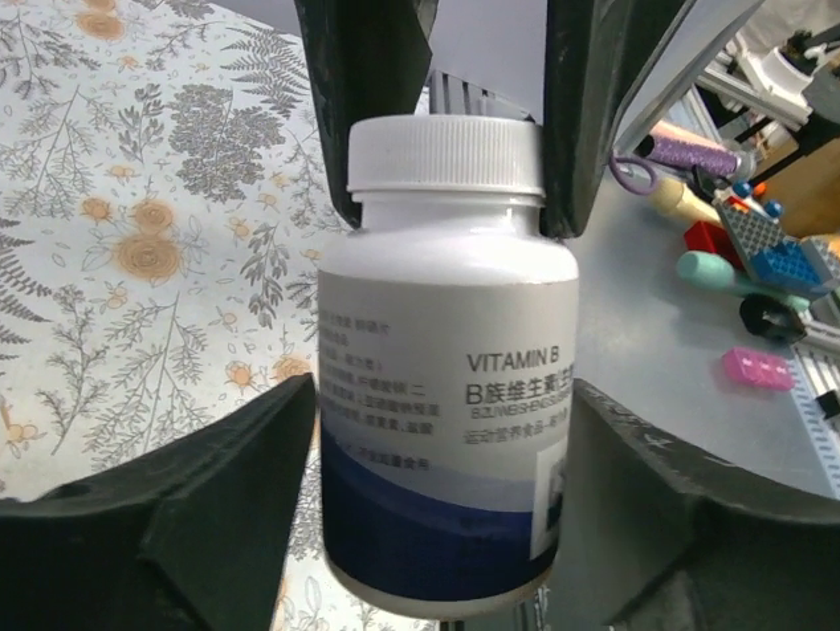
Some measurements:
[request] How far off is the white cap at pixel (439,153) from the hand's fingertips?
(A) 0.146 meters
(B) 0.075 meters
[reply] (B) 0.075 meters
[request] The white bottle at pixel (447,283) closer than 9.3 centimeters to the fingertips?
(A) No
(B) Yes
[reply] (B) Yes
